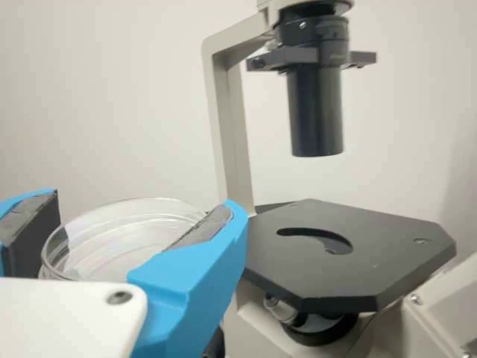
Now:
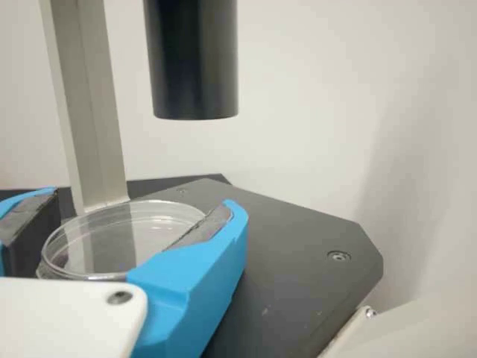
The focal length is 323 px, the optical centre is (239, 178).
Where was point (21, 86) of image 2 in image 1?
[144, 145]
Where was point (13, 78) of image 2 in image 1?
[138, 140]
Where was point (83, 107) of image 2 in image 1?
[230, 158]
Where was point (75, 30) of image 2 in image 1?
[228, 113]
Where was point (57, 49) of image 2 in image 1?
[218, 125]
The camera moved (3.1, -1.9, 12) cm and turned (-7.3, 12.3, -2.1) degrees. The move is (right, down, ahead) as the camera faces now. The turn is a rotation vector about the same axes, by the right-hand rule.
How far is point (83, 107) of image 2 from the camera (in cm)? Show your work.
Match in image 1: (230, 158)
Lens distortion: small
Without the rotation = (230, 158) rotated by (7.3, -12.3, 2.1) degrees = (160, 113)
Parallax in x = 160 - 83 = 77 px
Pixels from centre = 160 - 239 = -79 px
Depth = (focal length × move right - pixels from centre × move ahead) / parallax = (323 × 3.1 - (-79) × 12) / 77 = (1001.3 - (-948)) / 77 = 1949.3 / 77 = 25.3 cm
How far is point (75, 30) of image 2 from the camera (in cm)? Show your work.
Match in image 1: (228, 113)
Lens distortion: small
Without the rotation = (228, 113) rotated by (7.3, -12.3, 2.1) degrees = (159, 64)
Parallax in x = 159 - 75 = 84 px
Pixels from centre = 159 - 239 = -80 px
Depth = (focal length × move right - pixels from centre × move ahead) / parallax = (323 × 3.1 - (-80) × 12) / 84 = (1001.3 - (-960)) / 84 = 1961.3 / 84 = 23.3 cm
